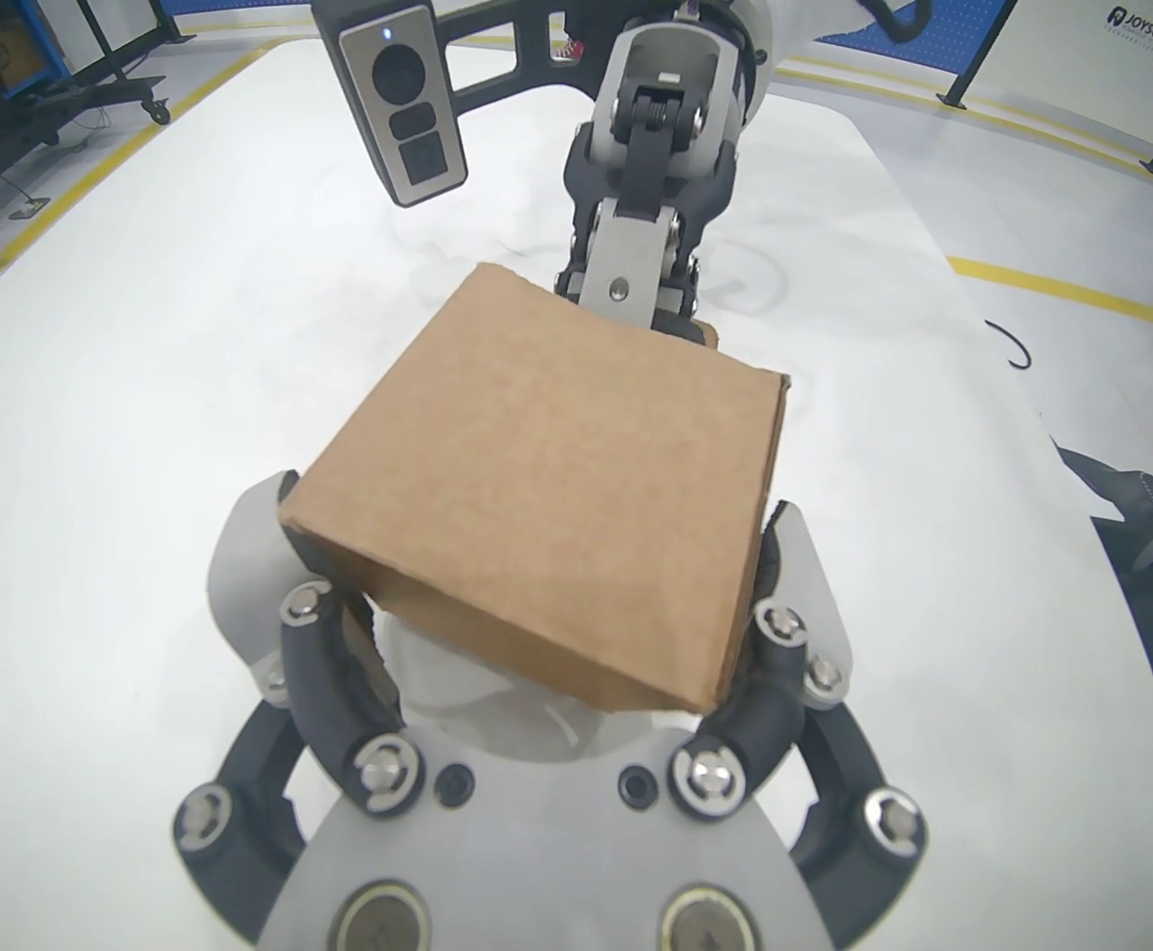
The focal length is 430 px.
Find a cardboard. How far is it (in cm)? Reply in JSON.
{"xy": [550, 486], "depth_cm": 8.7}
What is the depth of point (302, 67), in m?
0.372
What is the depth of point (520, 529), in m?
0.084
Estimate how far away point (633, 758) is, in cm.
6.1
